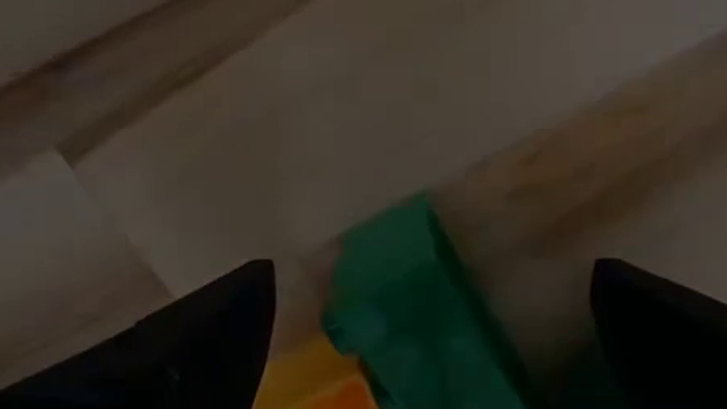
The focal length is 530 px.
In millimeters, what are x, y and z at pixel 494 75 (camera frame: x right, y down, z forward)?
(25, -25, 101)

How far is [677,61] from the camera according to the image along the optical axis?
3.85 inches

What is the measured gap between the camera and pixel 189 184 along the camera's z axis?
112 millimetres

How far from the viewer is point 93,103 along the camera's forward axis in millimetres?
106

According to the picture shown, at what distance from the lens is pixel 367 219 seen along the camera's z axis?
112 millimetres

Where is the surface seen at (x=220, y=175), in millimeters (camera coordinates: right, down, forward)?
(-29, -6, 110)

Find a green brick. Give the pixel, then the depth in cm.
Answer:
(419, 334), 8.9 cm

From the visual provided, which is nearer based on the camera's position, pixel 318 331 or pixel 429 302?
pixel 429 302

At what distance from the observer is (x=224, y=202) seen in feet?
0.369

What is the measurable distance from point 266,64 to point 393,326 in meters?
0.055

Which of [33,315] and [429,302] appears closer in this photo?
[429,302]

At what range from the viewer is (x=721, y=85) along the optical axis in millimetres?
99

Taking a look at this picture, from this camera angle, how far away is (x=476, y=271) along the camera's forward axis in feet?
0.379

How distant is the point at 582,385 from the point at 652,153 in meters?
0.053

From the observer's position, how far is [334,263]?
0.381 feet

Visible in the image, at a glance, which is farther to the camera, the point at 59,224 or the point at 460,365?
the point at 59,224

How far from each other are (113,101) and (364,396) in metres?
0.076
